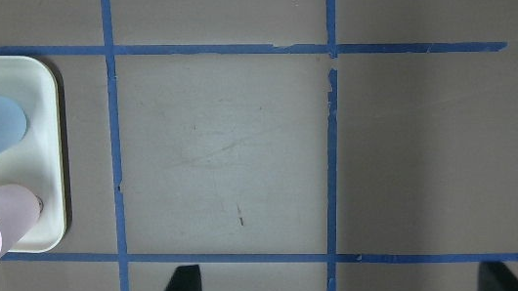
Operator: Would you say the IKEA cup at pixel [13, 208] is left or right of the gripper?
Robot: left
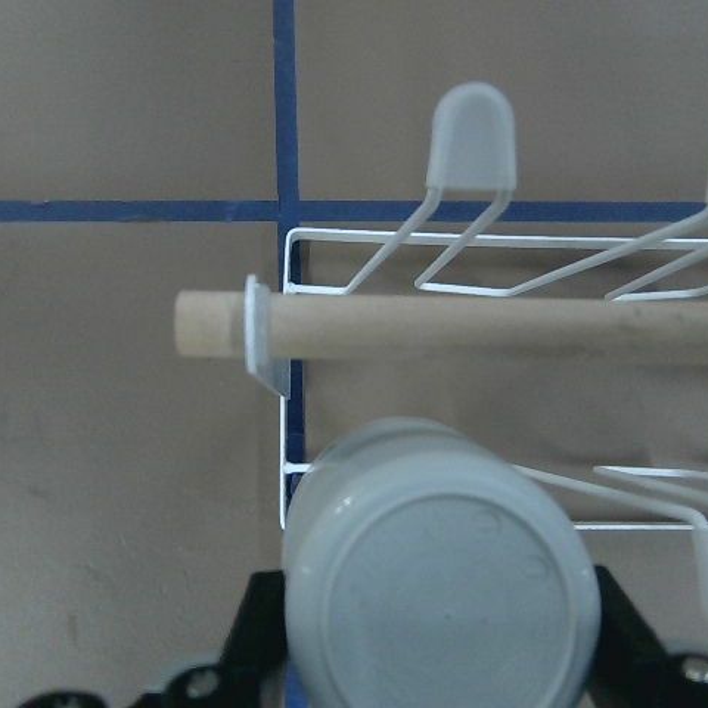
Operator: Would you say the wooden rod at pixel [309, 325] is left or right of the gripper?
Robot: left
